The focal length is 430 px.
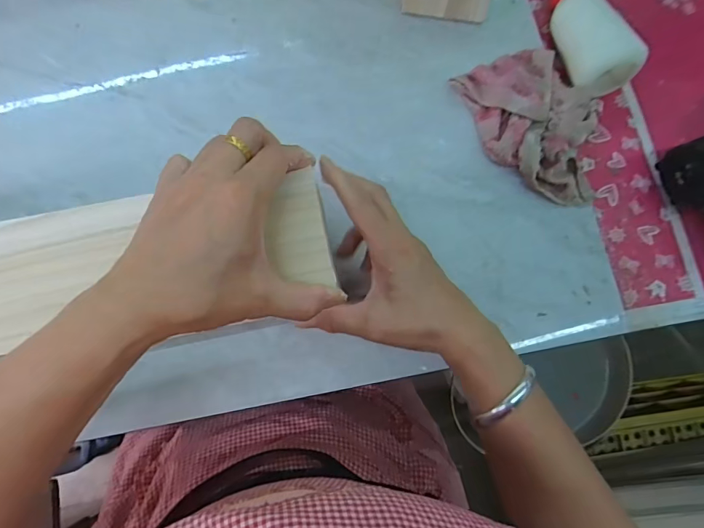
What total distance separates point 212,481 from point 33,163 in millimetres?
351

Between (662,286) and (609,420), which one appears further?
(609,420)

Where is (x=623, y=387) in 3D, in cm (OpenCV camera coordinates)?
(44.3, 20.1, 70.3)

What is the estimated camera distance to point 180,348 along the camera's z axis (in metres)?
0.388

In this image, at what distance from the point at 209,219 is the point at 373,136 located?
241 millimetres

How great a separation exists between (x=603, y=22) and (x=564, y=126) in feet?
0.396

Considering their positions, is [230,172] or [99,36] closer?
[230,172]

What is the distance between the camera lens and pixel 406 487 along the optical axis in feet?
1.260

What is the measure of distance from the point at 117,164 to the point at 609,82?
19.40 inches

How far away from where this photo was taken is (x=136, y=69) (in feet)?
1.467

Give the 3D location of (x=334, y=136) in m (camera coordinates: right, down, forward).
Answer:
(-0.018, -0.127, 0.430)

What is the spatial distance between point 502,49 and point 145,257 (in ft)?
1.328

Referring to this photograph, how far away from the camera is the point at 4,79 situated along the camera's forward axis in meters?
0.442

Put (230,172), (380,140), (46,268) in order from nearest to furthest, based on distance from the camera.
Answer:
(230,172) → (46,268) → (380,140)

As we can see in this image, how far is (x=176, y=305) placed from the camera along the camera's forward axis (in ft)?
0.726

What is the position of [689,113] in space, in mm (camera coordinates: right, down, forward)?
(353, -157, 450)

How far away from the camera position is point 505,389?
292mm

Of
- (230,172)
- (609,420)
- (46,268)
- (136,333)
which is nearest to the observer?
(136,333)

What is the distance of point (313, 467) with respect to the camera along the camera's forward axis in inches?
14.49

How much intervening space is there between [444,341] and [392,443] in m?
0.168

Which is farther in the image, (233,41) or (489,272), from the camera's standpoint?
(233,41)

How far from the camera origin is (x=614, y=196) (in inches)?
16.95

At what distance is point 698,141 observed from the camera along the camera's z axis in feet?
1.269
